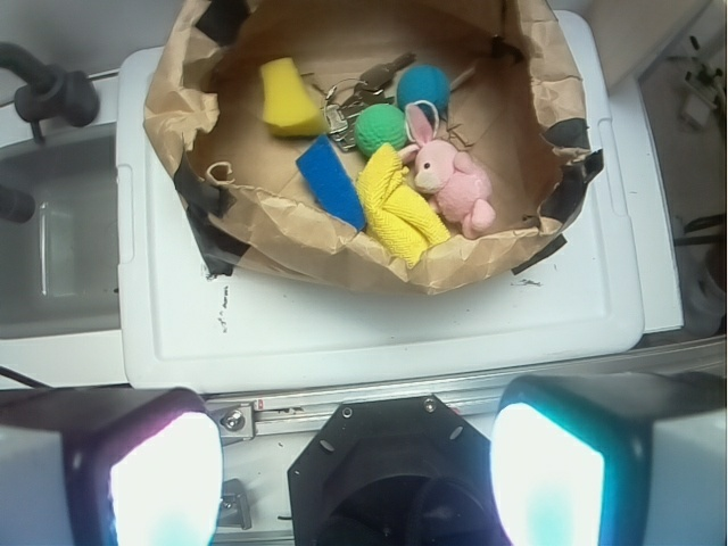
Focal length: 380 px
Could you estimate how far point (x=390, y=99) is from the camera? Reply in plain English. The distance from the camera to point (x=390, y=99) is 0.306 meters.
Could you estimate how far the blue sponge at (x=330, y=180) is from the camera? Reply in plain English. The distance from the camera to the blue sponge at (x=330, y=180) is 0.269 meters.
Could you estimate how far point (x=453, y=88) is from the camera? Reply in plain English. The distance from the camera to point (x=453, y=88) is 0.297 meters.
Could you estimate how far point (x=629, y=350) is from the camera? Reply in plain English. The distance from the camera to point (x=629, y=350) is 0.306 meters.
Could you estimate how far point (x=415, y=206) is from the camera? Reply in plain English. The distance from the camera to point (x=415, y=206) is 0.255 meters.
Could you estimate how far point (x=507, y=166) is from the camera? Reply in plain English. The distance from the camera to point (x=507, y=166) is 0.285 meters.
